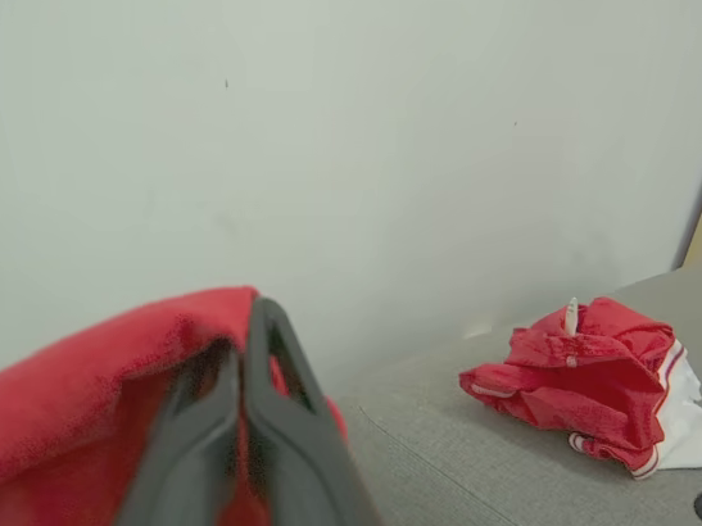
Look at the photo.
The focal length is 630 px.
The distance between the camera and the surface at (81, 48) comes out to 20.9in.
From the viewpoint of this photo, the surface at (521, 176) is 43.7in away.
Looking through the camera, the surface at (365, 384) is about 25.9in away.
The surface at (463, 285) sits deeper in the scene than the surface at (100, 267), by 19.4in.
